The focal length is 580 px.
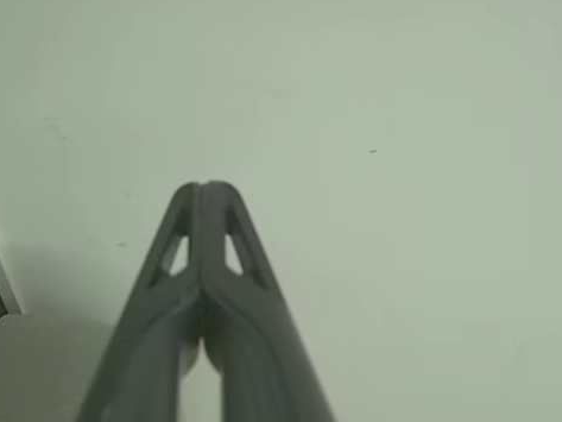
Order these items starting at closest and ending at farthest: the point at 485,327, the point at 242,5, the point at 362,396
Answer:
the point at 242,5
the point at 485,327
the point at 362,396

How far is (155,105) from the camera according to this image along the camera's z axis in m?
0.65

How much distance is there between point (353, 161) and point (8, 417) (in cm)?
48.5

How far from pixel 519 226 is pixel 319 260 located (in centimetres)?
25.2

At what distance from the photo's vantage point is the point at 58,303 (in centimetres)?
86.8

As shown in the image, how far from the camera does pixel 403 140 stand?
2.280 feet

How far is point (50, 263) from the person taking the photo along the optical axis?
0.81 m

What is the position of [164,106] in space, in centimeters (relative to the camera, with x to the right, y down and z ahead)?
(-13.4, -11.9, 65.4)

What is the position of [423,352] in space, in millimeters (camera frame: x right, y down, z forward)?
(208, 209, 925)

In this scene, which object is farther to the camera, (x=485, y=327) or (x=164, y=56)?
(x=485, y=327)

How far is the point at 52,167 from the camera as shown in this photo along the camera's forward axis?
70.5 cm

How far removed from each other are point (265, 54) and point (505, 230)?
1.255 ft

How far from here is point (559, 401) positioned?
3.205 feet

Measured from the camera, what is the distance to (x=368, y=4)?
0.59 m

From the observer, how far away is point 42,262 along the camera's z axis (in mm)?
812

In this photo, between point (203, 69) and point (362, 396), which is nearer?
point (203, 69)

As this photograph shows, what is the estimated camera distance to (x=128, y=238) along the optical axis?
78.7 cm

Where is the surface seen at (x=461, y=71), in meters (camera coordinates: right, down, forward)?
(0.192, -0.149, 0.638)

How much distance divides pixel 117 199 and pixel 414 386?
0.56 metres

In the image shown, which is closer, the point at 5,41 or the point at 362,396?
the point at 5,41

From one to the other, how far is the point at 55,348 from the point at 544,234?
2.028ft

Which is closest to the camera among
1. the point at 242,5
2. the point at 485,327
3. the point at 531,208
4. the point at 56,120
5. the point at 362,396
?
the point at 242,5

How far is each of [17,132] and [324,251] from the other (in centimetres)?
43.0
